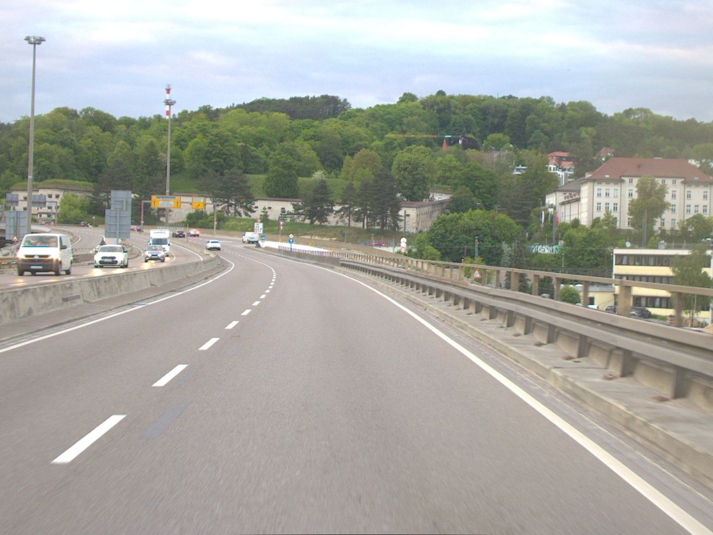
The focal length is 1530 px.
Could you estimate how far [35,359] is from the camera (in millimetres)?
19876

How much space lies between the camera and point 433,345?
23.3 meters

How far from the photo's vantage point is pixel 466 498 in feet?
30.1

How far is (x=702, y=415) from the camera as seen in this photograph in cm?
1214

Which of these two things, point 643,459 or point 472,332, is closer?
point 643,459

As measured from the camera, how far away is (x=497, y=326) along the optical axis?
25.8 meters

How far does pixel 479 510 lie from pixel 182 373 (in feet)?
31.4

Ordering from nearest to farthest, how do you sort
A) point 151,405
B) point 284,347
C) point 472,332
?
point 151,405 → point 284,347 → point 472,332

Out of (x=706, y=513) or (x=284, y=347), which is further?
(x=284, y=347)

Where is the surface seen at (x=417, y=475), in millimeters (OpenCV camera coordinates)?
(402, 1354, 10048)

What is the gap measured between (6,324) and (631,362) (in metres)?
13.2

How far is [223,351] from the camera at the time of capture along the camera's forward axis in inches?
841

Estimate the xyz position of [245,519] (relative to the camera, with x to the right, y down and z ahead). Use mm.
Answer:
(-617, 1394, 8509)

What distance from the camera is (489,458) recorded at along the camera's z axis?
11.0 meters

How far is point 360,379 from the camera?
1728 cm

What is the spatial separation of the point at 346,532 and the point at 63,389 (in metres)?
8.31

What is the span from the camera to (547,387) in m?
16.4

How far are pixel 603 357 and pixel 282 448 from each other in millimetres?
7464

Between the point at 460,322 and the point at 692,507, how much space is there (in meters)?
20.9

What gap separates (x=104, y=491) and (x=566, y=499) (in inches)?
111

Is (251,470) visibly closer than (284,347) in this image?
Yes

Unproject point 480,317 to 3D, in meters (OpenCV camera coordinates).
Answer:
(2.36, 0.94, 29.12)

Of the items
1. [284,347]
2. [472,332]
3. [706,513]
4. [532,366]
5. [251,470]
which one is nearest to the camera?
[706,513]
